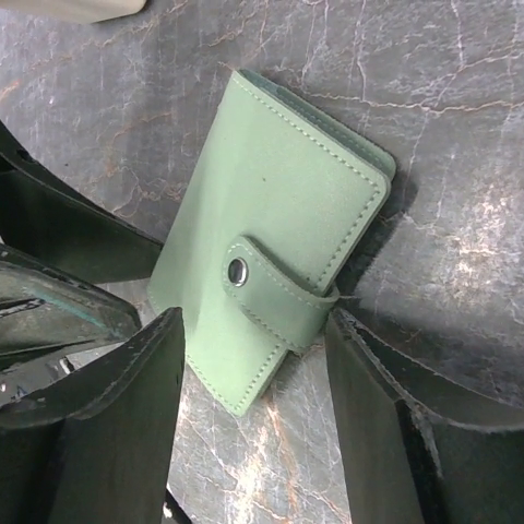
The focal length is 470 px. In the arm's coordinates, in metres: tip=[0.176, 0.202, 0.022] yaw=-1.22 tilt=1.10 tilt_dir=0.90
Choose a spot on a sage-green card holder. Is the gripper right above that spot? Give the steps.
Sage-green card holder: at (289, 186)
Going straight down, the gripper lands at: (267, 315)
Error right in the picture: about 0.009 m
Error up in the picture: about 0.042 m
Picture right, in the arm's axes = (cos(yaw), sin(yaw)) = (cos(-1.22), sin(-1.22)) = (0.344, -0.939)
Picture up, in the arm's axes = (-sin(yaw), cos(yaw)) = (0.939, 0.344)
Move = error right * picture right + error up * picture up = 0.009 * (0.344, -0.939) + 0.042 * (0.939, 0.344) = (0.043, 0.006) m
New position = tip + move = (0.176, 0.202) + (0.043, 0.006) = (0.219, 0.208) m
Length of the move = sqrt(0.043^2 + 0.006^2) = 0.043 m
Lined up (within 0.02 m)? 0.043 >= 0.02, so no
